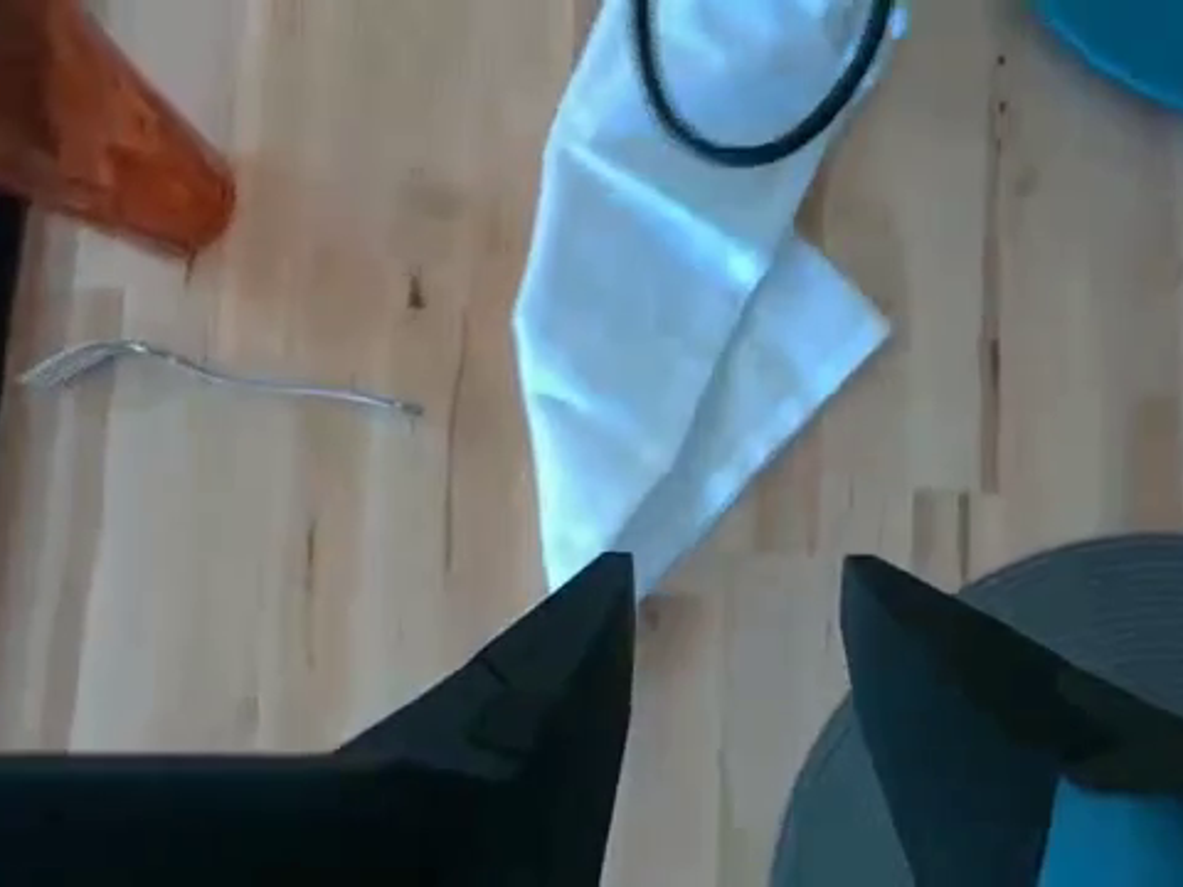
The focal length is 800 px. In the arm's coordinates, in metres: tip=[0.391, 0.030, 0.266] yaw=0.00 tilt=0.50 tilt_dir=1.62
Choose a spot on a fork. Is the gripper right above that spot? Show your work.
Fork: pixel (89, 356)
Spot straight below the gripper: (702, 580)
Error right in the image ≈ -0.305 m
Error up in the image ≈ 0.112 m
Image right, in the arm's axes = (cos(yaw), sin(yaw)) = (cos(0.00), sin(0.00)) = (1.000, 0.000)
Image up, in the arm's axes = (-sin(yaw), cos(yaw)) = (0.000, 1.000)
Move = error right × image right + error up × image up = -0.305 × (1.000, 0.000) + 0.112 × (0.000, 1.000) = (-0.305, 0.112) m
Goal = tip + move = (0.391, 0.030) + (-0.305, 0.112) = (0.086, 0.142) m
Distance to move = √((-0.305)² + 0.112²) = 0.325 m
Lined up (within 0.02 m)? 0.325 ≥ 0.02, so no
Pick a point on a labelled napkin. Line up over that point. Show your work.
Labelled napkin: pixel (696, 331)
Spot straight below the gripper: (702, 580)
Error right in the image ≈ -0.001 m
Error up in the image ≈ 0.121 m
Image right, in the arm's axes = (cos(yaw), sin(yaw)) = (cos(0.00), sin(0.00)) = (1.000, 0.000)
Image up, in the arm's axes = (-sin(yaw), cos(yaw)) = (0.000, 1.000)
Move = error right × image right + error up × image up = -0.001 × (1.000, 0.000) + 0.121 × (0.000, 1.000) = (-0.001, 0.121) m
Goal = tip + move = (0.391, 0.030) + (-0.001, 0.121) = (0.390, 0.151) m
Distance to move = √((-0.001)² + 0.121²) = 0.121 m
Lined up before moving (within 0.02 m)? 0.121 ≥ 0.02, so no
